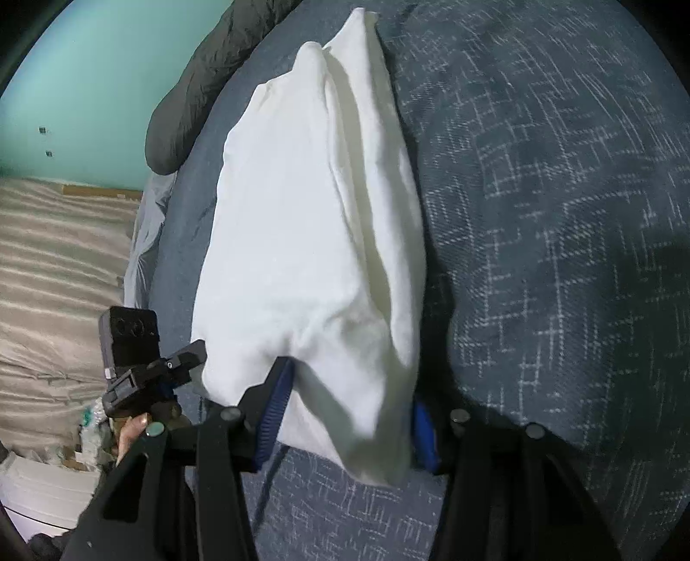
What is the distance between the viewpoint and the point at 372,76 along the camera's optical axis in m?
0.12

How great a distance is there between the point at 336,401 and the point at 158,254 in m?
1.20

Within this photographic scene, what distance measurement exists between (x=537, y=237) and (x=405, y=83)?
4.54 inches

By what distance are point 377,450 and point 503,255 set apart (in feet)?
0.28

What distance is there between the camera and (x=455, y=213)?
9.0 centimetres

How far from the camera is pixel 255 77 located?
37.9 cm

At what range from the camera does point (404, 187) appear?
103 mm

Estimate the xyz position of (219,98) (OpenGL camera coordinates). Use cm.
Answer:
(-39.8, 62.4, -60.2)

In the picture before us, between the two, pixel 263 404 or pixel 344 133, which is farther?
pixel 344 133

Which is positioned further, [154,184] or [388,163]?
[154,184]

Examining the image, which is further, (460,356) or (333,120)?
(333,120)

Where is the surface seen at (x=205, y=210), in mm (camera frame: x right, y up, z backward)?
(-233, 141, -388)

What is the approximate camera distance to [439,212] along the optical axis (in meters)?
0.10

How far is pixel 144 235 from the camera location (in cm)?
109.2

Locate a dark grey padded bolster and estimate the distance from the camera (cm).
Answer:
[202,86], 56.8 cm

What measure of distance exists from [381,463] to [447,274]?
0.08m

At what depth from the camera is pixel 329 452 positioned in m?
0.10

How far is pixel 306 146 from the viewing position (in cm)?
13.9
